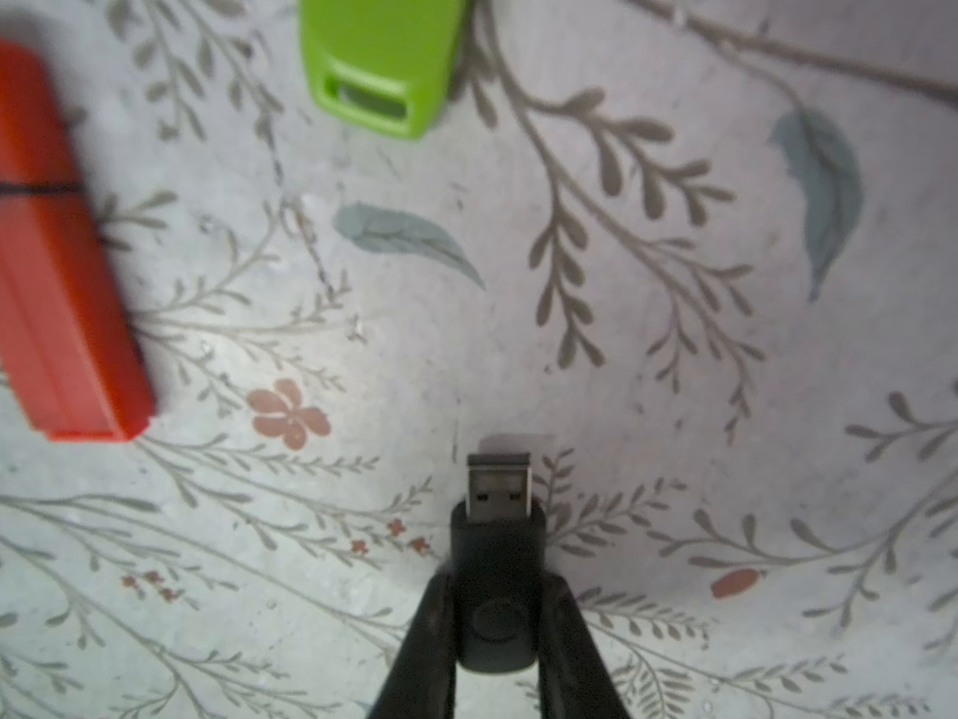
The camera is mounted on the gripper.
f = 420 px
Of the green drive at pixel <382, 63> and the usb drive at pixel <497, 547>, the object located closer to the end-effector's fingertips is the usb drive.
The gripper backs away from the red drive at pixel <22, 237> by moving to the right.
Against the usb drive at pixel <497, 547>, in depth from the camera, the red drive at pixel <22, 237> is closer.
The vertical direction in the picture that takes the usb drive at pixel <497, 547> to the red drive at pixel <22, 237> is up.
